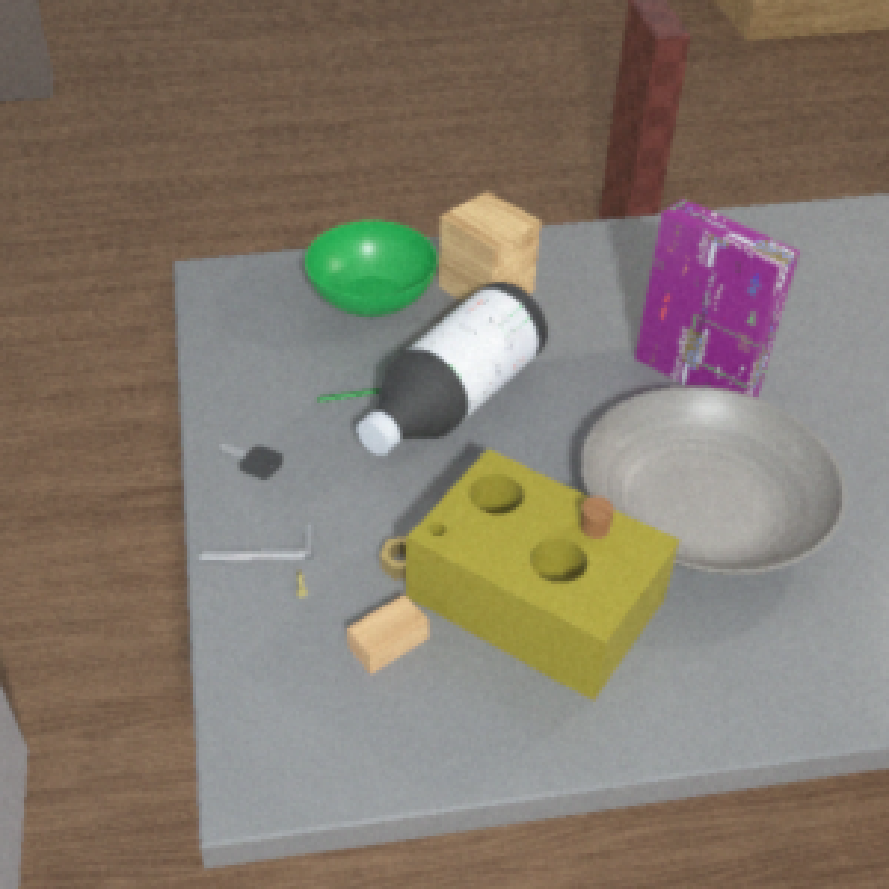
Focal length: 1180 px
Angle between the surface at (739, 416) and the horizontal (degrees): 48°
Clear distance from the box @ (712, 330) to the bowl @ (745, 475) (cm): 1.7 cm
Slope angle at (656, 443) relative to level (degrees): 32°
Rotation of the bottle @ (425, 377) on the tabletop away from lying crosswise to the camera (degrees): 53°
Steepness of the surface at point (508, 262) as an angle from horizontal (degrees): 89°
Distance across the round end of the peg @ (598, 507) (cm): 2.0 cm
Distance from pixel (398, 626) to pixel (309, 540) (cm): 10.7 cm
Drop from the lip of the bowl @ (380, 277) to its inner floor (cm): 3.9 cm
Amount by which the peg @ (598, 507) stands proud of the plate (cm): 1.9 cm
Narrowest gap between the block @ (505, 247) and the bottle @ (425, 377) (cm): 2.6 cm
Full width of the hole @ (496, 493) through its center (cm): 3.6 cm
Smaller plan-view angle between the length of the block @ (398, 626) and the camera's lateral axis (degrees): 39°
